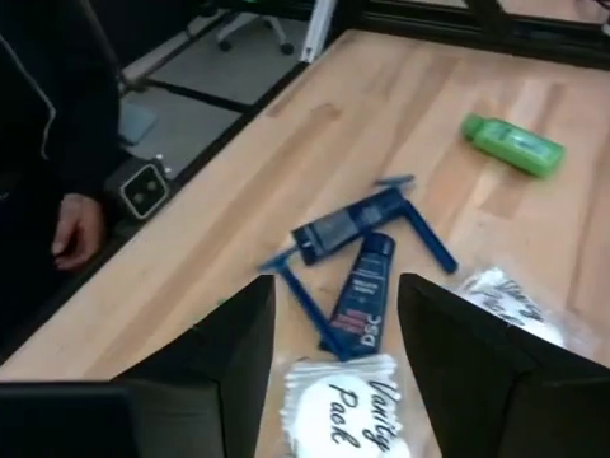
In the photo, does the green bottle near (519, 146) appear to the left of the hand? No
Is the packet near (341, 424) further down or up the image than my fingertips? Down
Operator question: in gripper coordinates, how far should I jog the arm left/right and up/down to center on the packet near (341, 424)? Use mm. Right: 10 millimeters / down: 149 millimeters
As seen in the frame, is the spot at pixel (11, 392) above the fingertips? No
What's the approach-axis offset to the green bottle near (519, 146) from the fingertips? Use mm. 303 millimeters
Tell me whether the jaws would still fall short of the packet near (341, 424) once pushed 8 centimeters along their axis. Yes
